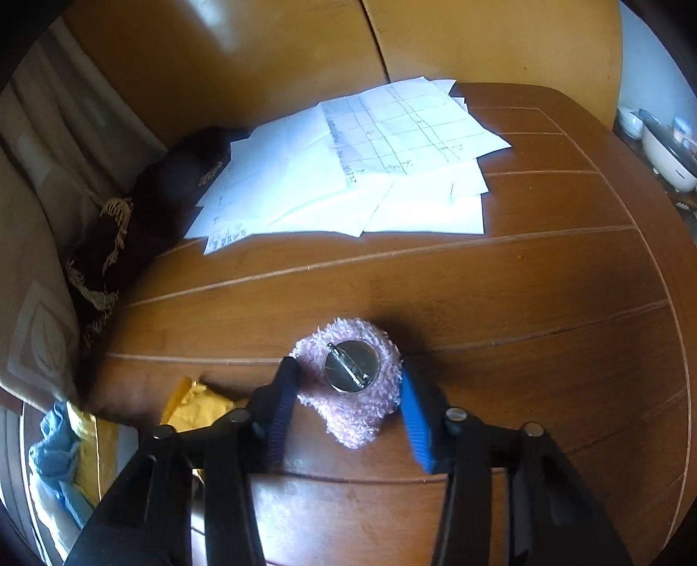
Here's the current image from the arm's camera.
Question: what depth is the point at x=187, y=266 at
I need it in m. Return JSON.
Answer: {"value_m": 0.23}

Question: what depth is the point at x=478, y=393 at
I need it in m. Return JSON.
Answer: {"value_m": 0.11}

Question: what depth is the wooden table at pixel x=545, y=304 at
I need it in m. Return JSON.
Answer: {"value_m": 0.12}

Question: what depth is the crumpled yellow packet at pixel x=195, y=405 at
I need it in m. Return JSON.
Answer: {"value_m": 0.12}

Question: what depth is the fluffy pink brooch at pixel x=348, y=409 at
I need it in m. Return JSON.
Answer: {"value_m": 0.10}

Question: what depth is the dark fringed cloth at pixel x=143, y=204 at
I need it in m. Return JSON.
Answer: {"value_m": 0.27}

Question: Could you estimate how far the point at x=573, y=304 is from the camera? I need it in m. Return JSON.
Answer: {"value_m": 0.11}

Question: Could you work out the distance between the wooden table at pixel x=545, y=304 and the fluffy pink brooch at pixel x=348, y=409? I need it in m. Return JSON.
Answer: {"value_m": 0.11}

